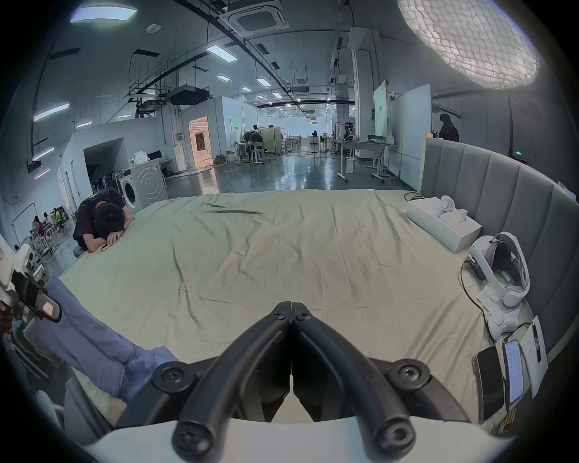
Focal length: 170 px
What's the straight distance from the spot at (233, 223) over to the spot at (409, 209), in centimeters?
Around 71.5 centimeters.
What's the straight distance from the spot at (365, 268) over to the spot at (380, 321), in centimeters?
Around 15.0 centimeters.
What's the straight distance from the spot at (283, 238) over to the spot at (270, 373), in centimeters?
Around 47.4 centimeters.
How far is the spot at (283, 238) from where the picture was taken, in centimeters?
Around 53.5 centimeters.
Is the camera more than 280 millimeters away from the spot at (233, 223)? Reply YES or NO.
YES.
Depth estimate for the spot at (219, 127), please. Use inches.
Around 232.7 inches.
